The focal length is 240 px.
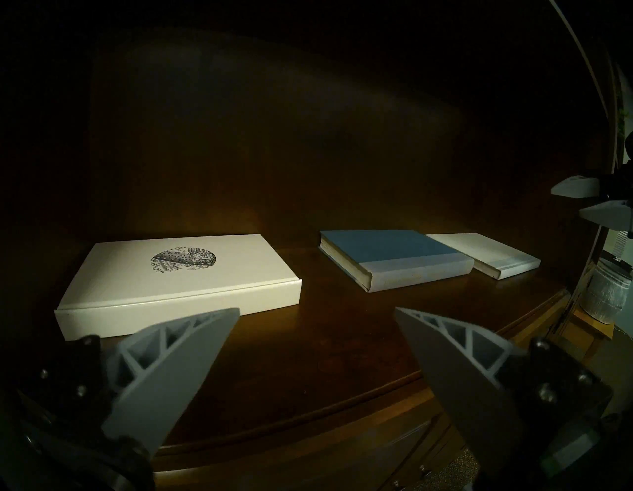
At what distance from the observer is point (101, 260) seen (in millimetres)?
242

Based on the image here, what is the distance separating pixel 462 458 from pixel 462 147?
1.064 metres

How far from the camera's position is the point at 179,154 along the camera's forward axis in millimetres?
301

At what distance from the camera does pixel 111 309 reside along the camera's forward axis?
0.595ft

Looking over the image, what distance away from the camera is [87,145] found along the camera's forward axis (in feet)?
0.799

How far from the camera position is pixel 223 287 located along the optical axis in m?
0.235

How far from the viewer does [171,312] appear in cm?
21.1

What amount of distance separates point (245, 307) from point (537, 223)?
2.297 ft

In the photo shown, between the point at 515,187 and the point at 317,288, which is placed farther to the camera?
the point at 515,187

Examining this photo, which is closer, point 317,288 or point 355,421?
point 355,421

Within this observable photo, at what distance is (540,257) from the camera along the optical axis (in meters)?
0.520

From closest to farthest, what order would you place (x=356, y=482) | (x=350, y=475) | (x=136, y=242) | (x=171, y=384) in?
(x=171, y=384), (x=350, y=475), (x=356, y=482), (x=136, y=242)

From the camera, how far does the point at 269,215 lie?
1.282 ft

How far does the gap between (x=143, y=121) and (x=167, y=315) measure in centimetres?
24.4

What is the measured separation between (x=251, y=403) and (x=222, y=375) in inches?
1.33

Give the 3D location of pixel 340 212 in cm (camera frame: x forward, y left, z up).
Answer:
(44.7, -4.6, 6.4)

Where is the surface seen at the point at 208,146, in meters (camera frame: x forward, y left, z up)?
(0.313, 0.147, 0.137)

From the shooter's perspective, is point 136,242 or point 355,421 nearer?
point 355,421

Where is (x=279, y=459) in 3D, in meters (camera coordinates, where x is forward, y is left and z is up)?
(0.135, 0.023, -0.137)

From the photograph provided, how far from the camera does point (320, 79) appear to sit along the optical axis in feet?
1.104

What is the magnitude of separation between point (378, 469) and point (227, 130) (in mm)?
475

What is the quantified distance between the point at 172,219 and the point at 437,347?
36.1cm

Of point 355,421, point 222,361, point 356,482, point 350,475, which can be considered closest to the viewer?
point 355,421
